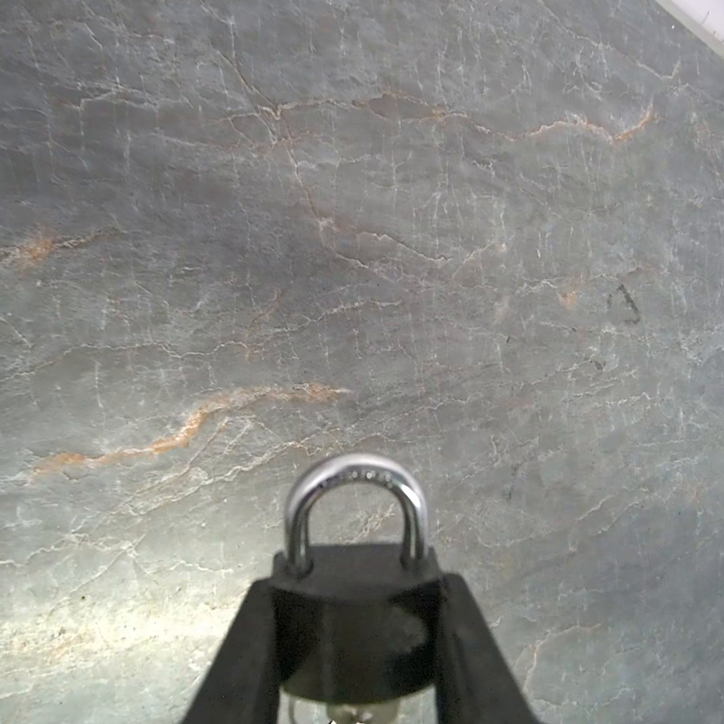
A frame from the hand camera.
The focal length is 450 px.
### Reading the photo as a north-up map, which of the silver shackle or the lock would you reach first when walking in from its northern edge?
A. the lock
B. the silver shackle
B

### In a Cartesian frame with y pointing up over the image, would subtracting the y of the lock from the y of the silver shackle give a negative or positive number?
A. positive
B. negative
A

